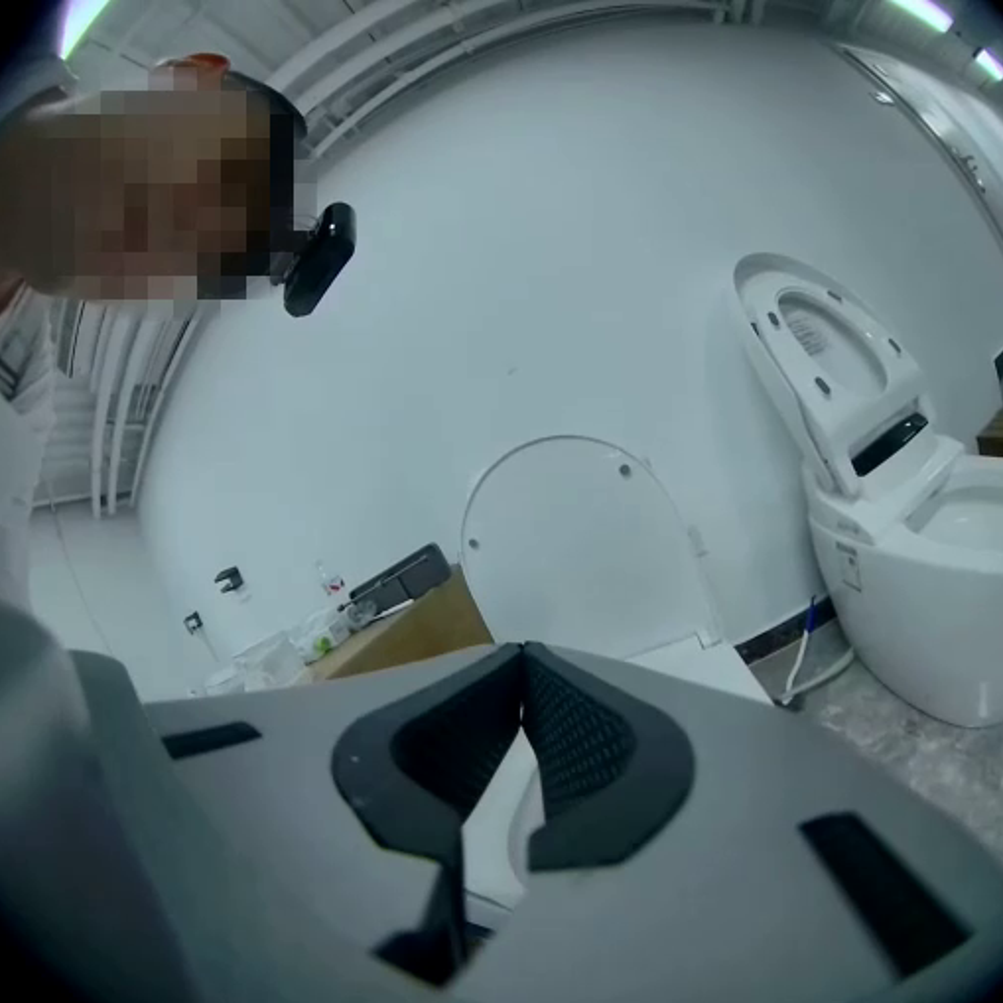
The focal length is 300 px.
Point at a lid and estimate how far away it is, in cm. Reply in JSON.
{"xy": [576, 548], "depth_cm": 46.2}
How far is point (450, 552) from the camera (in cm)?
84.2
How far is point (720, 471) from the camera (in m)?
0.687
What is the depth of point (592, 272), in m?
0.674
